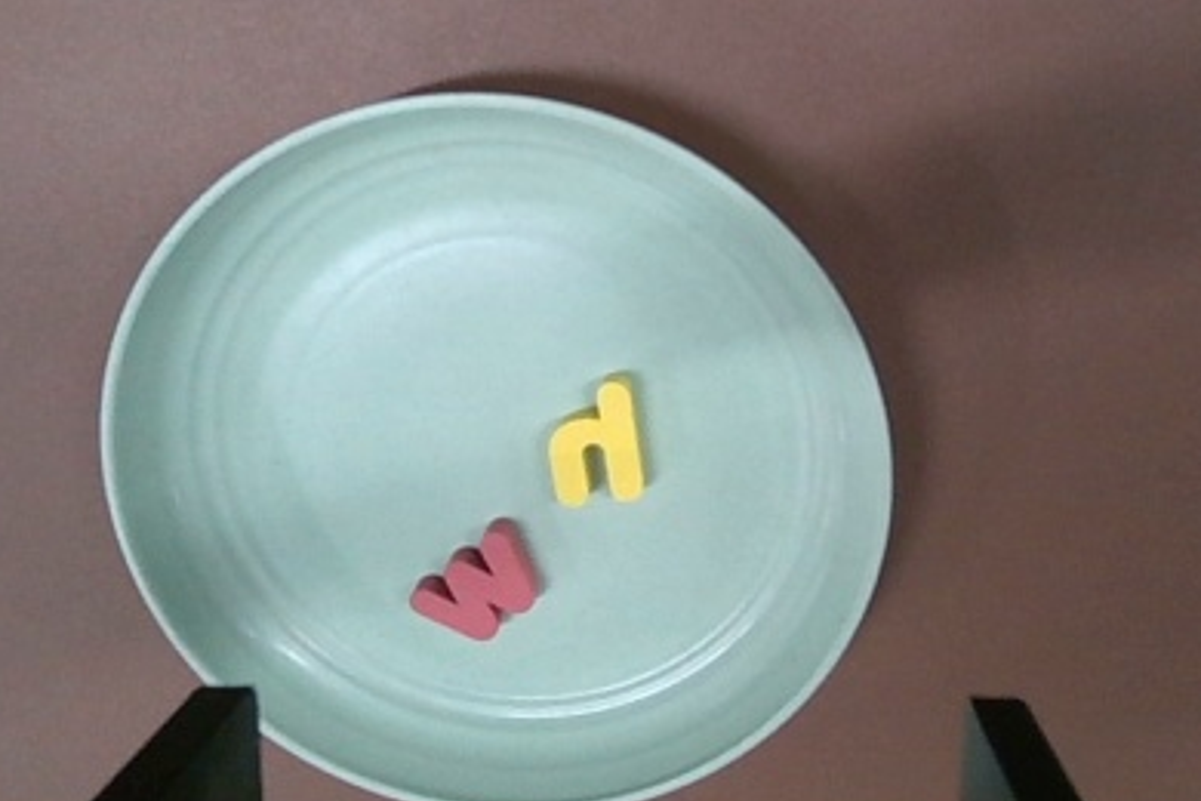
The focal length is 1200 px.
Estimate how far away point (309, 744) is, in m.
0.33
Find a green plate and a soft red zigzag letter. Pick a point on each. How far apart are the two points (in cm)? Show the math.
Green plate: at (361, 337), depth ≈ 31.2 cm
Soft red zigzag letter: at (485, 586), depth ≈ 32.7 cm
Difference in the image plane ≈ 7.5 cm
Depth difference = 32.7 − 31.2 = 1.5 cm
Total distance = √(difference in the image plane² + depth difference²) = √(7.5² + 1.5²) = 7.6 cm
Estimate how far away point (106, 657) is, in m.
0.35
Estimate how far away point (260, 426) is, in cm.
32.0
